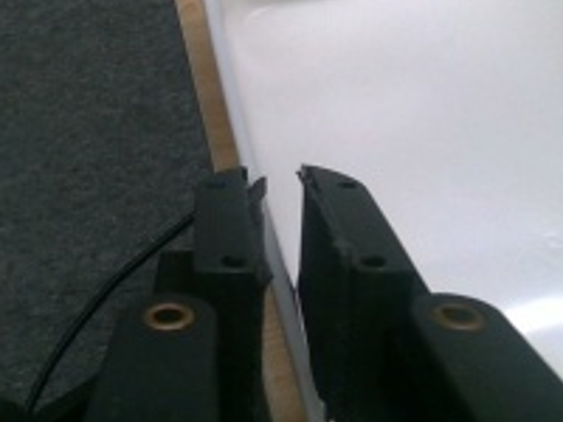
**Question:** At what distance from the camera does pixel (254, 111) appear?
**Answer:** 9.5 inches.

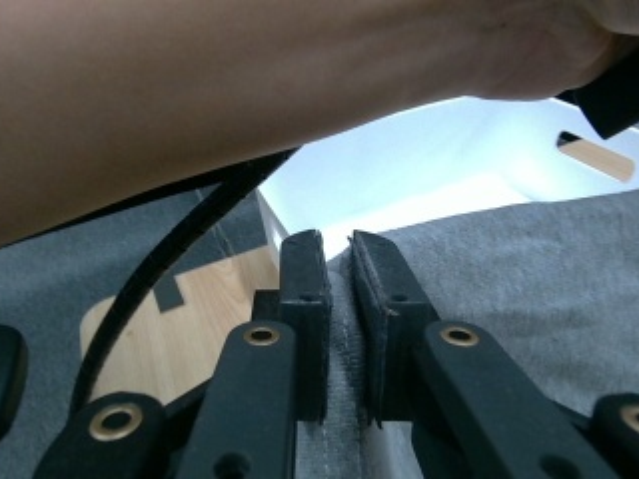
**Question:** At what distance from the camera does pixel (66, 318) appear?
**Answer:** 47.0 inches.

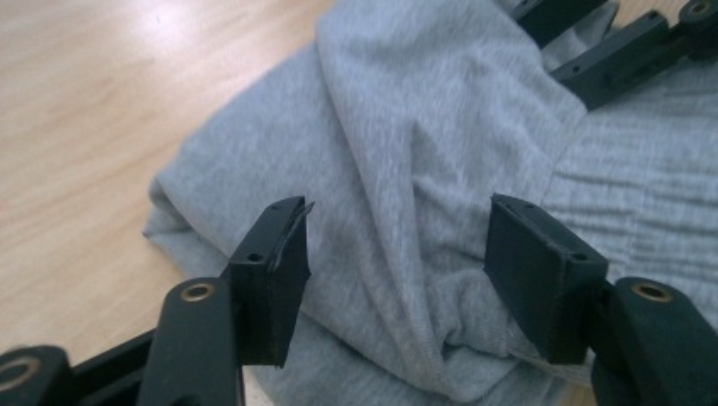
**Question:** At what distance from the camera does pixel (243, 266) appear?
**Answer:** 2.7 inches.

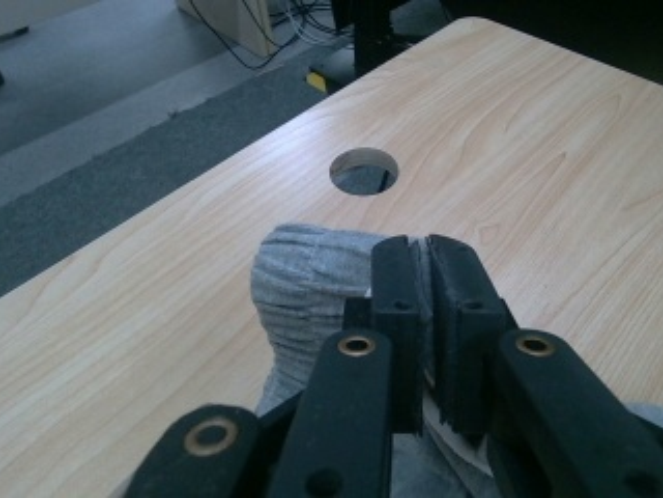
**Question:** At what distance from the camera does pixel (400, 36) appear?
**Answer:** 54.4 inches.

